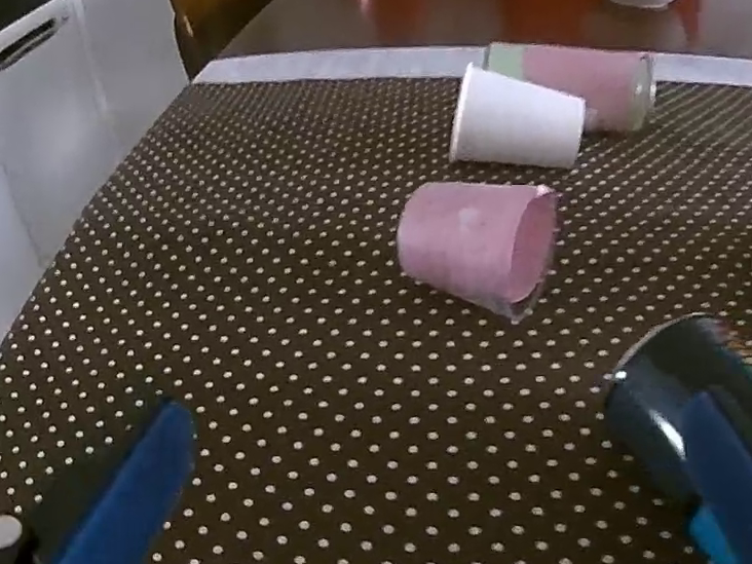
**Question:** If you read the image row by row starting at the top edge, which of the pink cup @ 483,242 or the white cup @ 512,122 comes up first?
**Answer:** the white cup

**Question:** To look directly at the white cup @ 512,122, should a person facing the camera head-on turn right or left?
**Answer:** left

